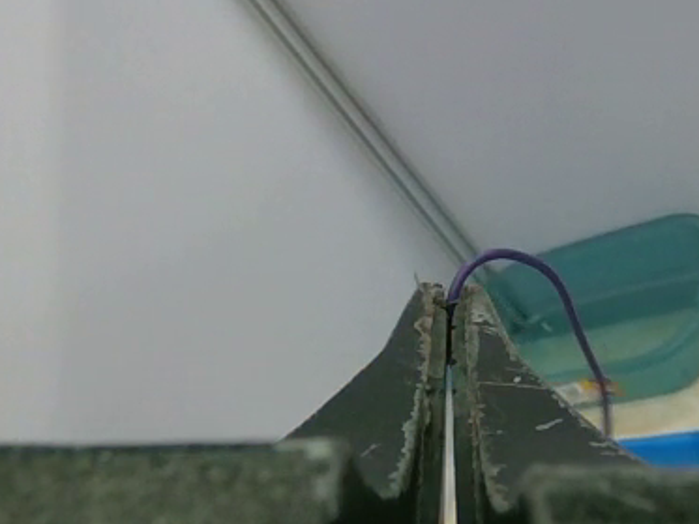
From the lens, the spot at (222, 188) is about ninety-two centimetres away.
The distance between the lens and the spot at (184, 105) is ninety-one centimetres.
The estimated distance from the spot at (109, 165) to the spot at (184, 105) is twelve centimetres.
